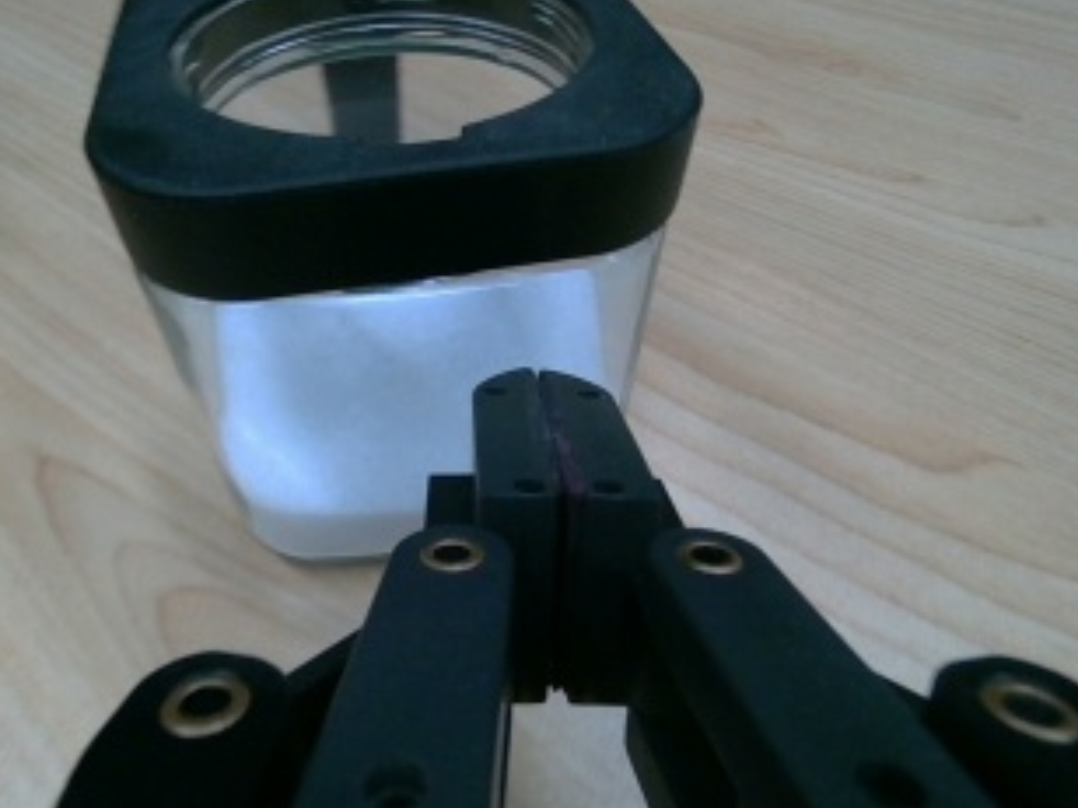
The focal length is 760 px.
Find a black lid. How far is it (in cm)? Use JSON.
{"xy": [582, 190], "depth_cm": 8.6}
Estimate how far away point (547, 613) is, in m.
0.082
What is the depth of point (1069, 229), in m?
0.205
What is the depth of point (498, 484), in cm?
8.1
